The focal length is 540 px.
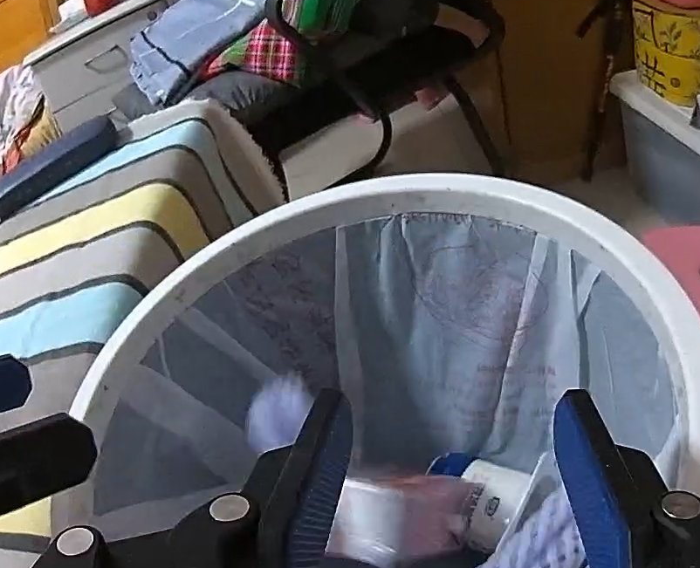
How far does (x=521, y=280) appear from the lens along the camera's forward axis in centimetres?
22.7

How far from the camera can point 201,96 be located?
61.0 centimetres

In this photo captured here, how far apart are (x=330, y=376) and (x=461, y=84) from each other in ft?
2.40

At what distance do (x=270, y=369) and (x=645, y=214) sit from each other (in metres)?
0.86

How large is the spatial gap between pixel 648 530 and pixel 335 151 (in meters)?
1.31

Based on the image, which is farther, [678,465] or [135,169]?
[135,169]

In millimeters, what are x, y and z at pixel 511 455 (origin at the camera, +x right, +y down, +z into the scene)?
(85, 94, 272)

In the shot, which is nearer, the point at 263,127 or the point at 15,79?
the point at 263,127

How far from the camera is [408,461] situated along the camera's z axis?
0.29 m

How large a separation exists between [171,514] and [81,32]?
1192 millimetres

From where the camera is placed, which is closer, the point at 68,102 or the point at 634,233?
the point at 634,233

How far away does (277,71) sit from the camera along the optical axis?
2.016ft

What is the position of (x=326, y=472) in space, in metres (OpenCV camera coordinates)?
(-0.005, 0.036, 0.098)

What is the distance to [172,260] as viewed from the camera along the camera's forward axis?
12.43 inches

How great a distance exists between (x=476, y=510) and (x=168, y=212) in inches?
9.95

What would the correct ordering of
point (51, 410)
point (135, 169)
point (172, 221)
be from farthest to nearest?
point (135, 169) > point (172, 221) > point (51, 410)

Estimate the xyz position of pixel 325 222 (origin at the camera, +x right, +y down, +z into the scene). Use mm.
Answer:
(-12, -29, 255)

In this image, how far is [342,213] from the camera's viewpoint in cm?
25.3

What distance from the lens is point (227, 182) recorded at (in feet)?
1.40

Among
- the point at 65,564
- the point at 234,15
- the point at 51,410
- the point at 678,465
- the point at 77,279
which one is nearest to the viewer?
the point at 65,564

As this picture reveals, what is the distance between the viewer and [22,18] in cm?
126.7

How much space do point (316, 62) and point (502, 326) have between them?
0.47 m

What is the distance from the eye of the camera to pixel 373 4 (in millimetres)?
645
